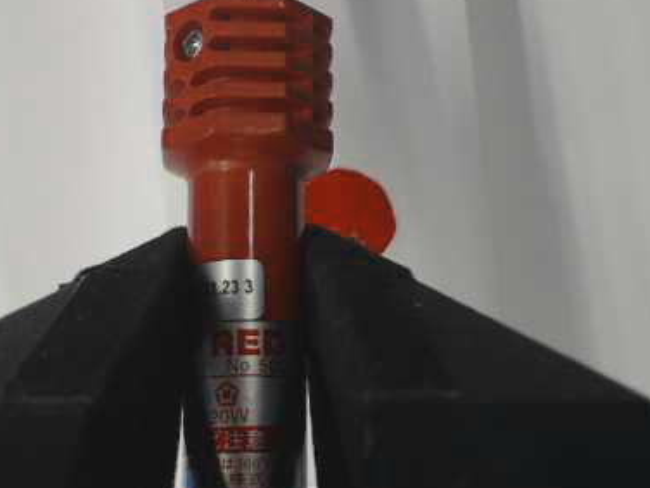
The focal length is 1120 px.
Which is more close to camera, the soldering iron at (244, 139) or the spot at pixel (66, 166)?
soldering iron at (244, 139)
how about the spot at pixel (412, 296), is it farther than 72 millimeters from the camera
Yes.
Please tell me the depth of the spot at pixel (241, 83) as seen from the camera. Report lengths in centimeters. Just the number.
14.9
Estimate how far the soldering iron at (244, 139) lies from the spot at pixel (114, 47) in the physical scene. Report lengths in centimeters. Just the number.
8.0
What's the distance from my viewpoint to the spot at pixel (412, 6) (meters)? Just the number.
0.205
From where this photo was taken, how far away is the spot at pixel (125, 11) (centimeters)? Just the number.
21.7
